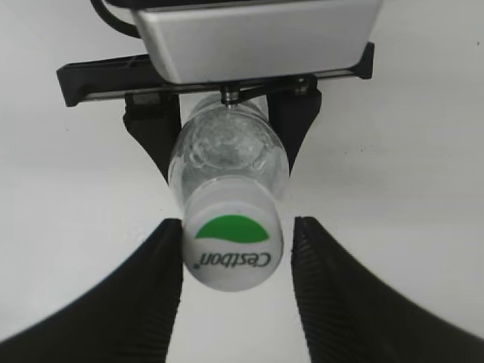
(1) What left-right and up-down translation of the end effector aligns it with the white cap at column 232, row 245, leaving depth alone (cm)?
Solution: 0.2cm left, 0.6cm up.
(2) Along the viewing direction, how far away is the white cap at column 232, row 245 (cm)?
Solution: 11.0cm.
